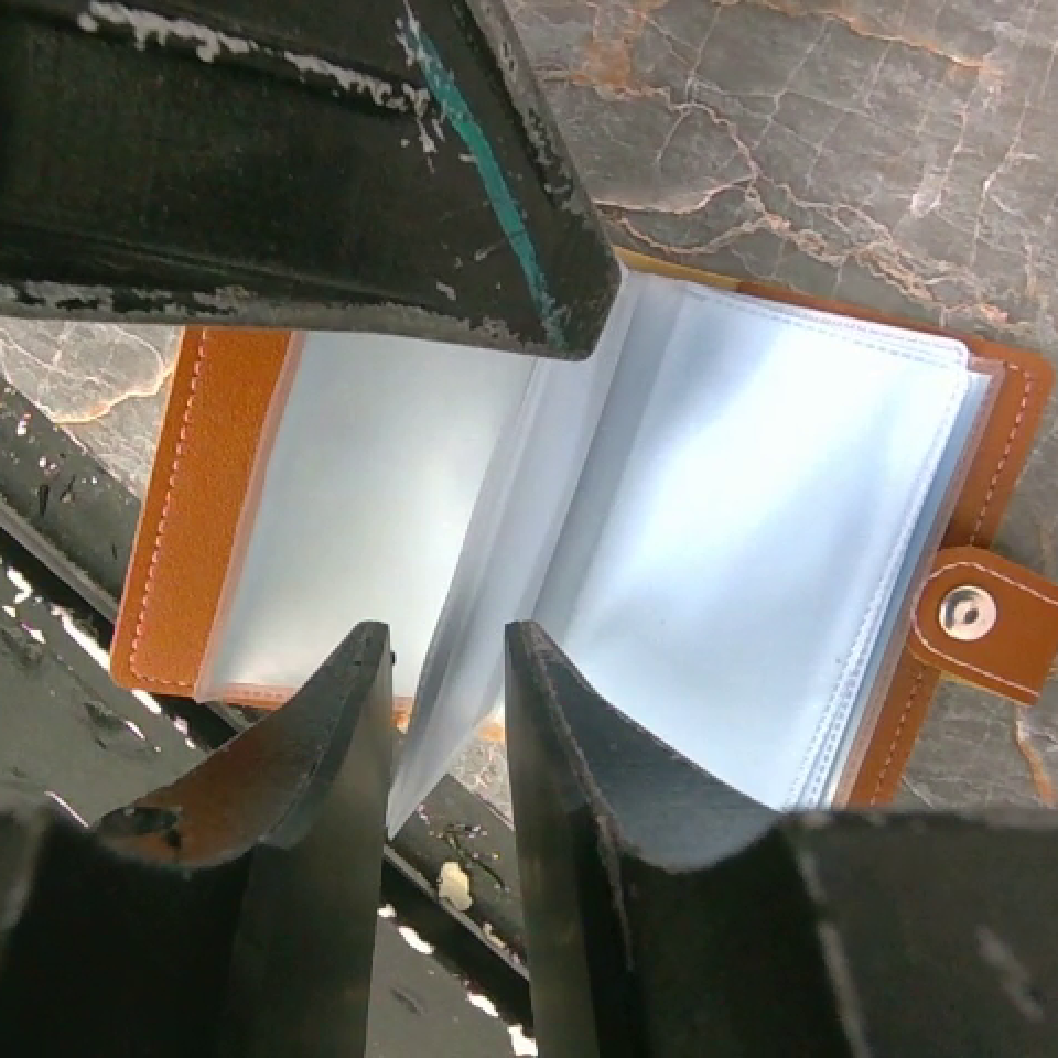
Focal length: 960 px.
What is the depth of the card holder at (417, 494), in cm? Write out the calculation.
Real size ≈ 15.4 cm
Edges: (160, 446), (1051, 584)
Apparent size = √((1051 − 160)² + (584 − 446)²) = 902 px
Distance from the camera = focal length × real size ÷ apparent size = 960 × 15.4 ÷ 902 = 16.4 cm
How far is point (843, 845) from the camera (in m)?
0.03
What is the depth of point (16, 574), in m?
0.23
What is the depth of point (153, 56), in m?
0.08
